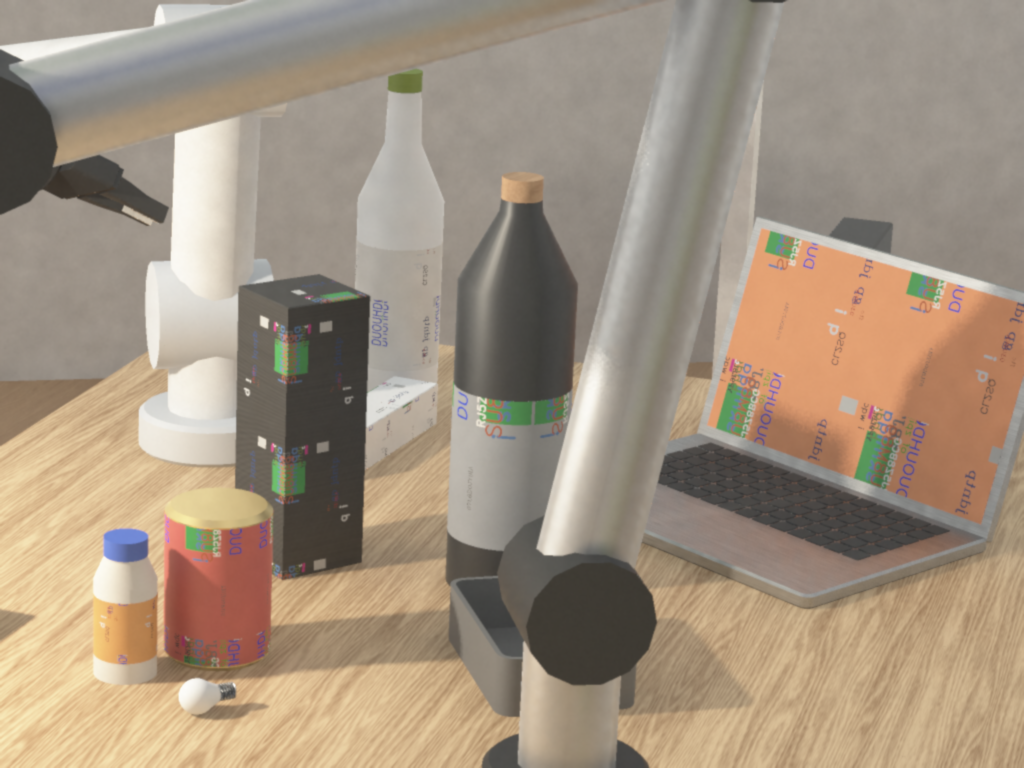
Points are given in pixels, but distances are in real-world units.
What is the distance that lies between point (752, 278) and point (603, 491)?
0.792 m

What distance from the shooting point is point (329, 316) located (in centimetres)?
203.6

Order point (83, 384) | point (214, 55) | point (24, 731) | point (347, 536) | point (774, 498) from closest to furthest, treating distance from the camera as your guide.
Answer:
point (214, 55)
point (24, 731)
point (347, 536)
point (774, 498)
point (83, 384)

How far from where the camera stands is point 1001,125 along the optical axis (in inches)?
206.36

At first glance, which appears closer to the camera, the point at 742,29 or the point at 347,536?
the point at 742,29

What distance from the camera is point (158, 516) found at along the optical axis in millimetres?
2194

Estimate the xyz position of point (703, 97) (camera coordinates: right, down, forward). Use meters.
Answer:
(0.108, -0.162, 1.573)

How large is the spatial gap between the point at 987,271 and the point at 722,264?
162.3 cm

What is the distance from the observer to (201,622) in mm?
1894

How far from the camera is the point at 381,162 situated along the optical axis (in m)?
2.424

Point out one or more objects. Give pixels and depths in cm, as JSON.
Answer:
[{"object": "box", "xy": [304, 416], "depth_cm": 204.7}, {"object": "bottle", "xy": [401, 245], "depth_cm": 242.2}]

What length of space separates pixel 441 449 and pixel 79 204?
2.611 metres

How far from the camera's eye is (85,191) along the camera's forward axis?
2.575 meters

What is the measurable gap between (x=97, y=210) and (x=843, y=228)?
1.311 meters

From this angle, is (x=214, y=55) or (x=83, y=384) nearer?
(x=214, y=55)

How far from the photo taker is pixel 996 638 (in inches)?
79.94

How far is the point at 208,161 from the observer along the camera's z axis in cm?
223.0

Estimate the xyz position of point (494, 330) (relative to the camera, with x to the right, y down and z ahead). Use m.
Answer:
(-0.013, -0.038, 1.996)
